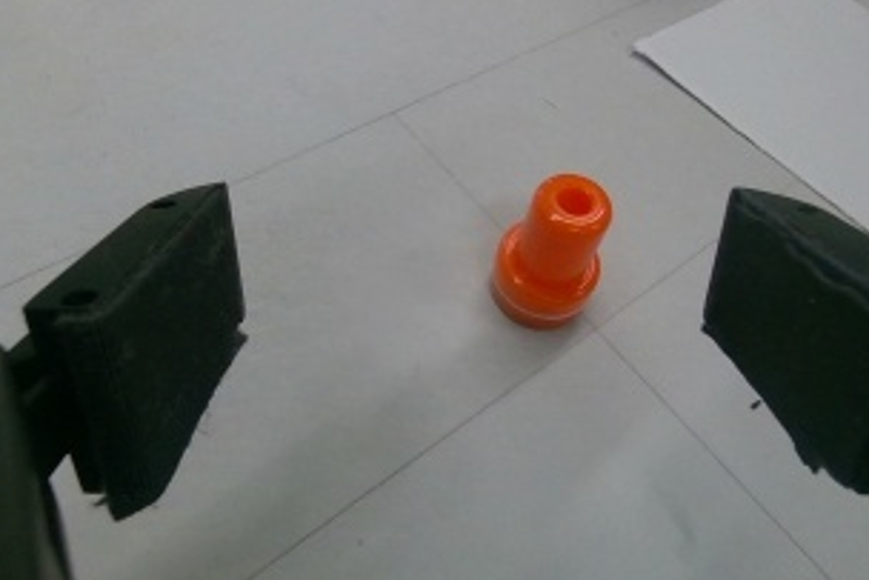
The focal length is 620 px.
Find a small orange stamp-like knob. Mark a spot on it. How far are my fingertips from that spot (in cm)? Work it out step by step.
Where the fingertips would meet: at (462, 253), depth ~ 10.8 cm
Small orange stamp-like knob: at (547, 264), depth ~ 14.6 cm
Ahead = object depth - fingertip depth = 14.6 - 10.8 = 3.8 cm
Right of the fingertips ~ 2.2 cm
Down from the fingertips ~ 0.1 cm
Straight-line distance = sqrt(ahead**2 + right**2 + down**2) = sqrt(3.8**2 + 2.2**2 + 0.1**2) = 4.4 cm
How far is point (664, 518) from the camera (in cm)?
13.6
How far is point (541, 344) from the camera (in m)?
0.156
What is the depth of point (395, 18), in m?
0.218
